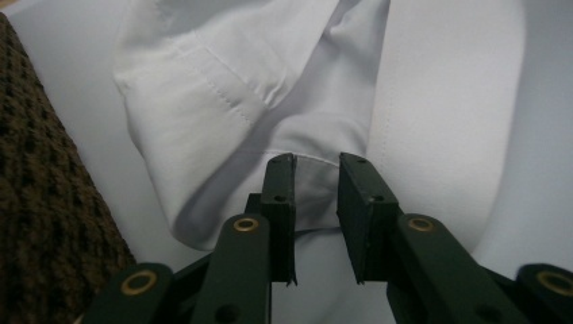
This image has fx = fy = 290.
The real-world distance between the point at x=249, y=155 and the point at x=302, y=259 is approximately 5.0 cm.
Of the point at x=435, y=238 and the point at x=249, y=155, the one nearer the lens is the point at x=435, y=238.
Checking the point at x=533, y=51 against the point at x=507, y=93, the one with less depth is the point at x=507, y=93.
